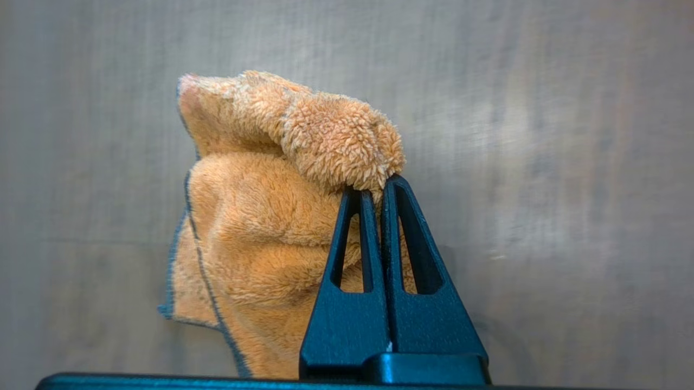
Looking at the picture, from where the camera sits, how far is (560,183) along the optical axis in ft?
0.61

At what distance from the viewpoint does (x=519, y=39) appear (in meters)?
0.18

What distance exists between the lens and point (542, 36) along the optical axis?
0.18m

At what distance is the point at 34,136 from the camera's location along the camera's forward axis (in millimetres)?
233

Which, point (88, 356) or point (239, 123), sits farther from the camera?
point (88, 356)

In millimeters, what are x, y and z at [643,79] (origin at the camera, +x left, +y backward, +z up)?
(-148, -174, 59)

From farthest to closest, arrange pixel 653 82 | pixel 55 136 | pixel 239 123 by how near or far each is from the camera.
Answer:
pixel 55 136
pixel 653 82
pixel 239 123

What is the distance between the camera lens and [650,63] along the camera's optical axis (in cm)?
17.2

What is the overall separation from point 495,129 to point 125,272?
0.840 feet

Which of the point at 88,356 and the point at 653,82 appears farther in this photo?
the point at 88,356

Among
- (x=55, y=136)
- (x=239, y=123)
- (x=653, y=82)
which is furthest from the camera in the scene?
(x=55, y=136)

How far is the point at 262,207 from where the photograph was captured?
0.440 feet

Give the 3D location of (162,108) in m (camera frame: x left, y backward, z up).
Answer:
(0.116, -0.216, 0.055)

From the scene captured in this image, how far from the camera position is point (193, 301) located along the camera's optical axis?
0.18 m

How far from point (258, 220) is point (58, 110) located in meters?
0.19

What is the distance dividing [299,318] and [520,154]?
142 mm

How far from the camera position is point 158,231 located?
0.23 meters

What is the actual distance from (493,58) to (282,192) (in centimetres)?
13.3

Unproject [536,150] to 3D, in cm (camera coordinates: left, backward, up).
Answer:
(-10.1, -18.7, 2.4)

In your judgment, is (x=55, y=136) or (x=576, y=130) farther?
(x=55, y=136)

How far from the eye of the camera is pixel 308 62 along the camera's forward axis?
0.650ft

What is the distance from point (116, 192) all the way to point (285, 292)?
6.47 inches

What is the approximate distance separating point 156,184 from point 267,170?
0.420 feet
